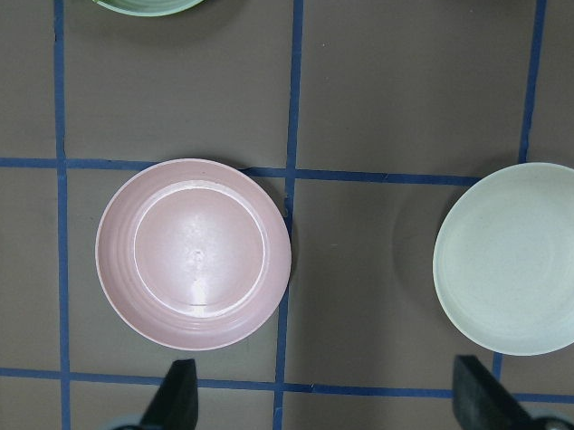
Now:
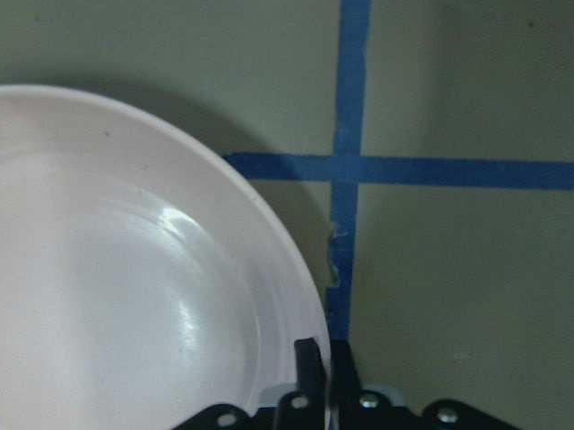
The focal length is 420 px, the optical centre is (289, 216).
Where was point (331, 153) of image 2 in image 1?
[285, 167]
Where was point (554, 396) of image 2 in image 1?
[368, 260]
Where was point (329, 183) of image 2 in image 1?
[284, 178]
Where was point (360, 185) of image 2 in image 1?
[295, 179]
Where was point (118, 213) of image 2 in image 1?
[208, 187]
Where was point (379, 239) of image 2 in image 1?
[302, 198]
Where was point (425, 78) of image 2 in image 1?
[315, 144]
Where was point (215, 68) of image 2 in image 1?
[246, 138]
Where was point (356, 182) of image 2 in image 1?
[293, 178]
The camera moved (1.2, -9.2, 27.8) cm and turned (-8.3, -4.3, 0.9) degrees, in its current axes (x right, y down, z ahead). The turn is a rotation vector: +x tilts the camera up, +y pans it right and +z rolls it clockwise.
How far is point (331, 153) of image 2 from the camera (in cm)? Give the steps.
In image 1: (285, 167)
Lens distortion: small
Without the rotation = (285, 167) rotated by (8.3, 4.3, -0.9) degrees = (316, 103)
Disparity in y = 103 - 153 = -50 px
Pixels from centre = 103 - 216 = -113 px
Depth = (focal length * move down - pixels from centre * move ahead) / disparity = (420 * (-9.2) - (-113) * 27.8) / (-50) = (-3864 - (-3141.4)) / (-50) = -722.6 / (-50) = 14.5 cm
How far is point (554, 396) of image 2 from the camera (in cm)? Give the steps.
In image 1: (368, 260)
Lens distortion: small
Without the rotation = (368, 260) rotated by (8.3, 4.3, -0.9) degrees = (401, 198)
Disparity in y = 198 - 396 = -198 px
Pixels from centre = 198 - 216 = -18 px
Depth = (focal length * move down - pixels from centre * move ahead) / disparity = (420 * (-9.2) - (-18) * 27.8) / (-198) = (-3864 - (-500.4)) / (-198) = -3363.6 / (-198) = 17.0 cm
